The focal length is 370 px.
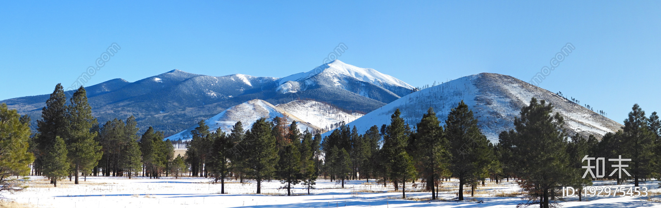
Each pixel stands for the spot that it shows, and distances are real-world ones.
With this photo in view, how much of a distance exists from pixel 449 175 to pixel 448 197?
239 cm

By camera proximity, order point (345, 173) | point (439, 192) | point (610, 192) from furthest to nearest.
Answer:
point (345, 173)
point (439, 192)
point (610, 192)

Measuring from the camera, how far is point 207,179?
7838 centimetres

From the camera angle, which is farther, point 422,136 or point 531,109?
point 422,136

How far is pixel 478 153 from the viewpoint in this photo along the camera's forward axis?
120 ft

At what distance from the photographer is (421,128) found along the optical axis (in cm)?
4697

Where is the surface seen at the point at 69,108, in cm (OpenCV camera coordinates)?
(-3669, 67, 5222)

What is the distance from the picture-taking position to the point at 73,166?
5412 cm

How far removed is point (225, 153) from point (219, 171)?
7.31 ft

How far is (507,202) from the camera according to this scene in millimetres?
33031

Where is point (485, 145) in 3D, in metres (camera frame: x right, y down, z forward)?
(18.06, 4.85, 43.34)

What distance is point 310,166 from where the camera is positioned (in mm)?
46469

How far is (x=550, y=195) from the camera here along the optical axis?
27172 mm

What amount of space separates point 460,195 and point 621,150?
1232 inches

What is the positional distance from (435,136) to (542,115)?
18.4m

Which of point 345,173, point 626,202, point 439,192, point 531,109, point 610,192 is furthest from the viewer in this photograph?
point 345,173

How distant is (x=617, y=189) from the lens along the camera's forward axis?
140 feet

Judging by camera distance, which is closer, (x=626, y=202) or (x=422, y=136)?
(x=626, y=202)

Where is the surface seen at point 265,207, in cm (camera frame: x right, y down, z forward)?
(-514, 821, 2933)

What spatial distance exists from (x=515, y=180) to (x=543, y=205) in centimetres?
243

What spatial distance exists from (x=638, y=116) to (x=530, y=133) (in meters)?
34.7

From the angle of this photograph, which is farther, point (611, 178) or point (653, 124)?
point (611, 178)

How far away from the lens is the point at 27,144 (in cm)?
2445
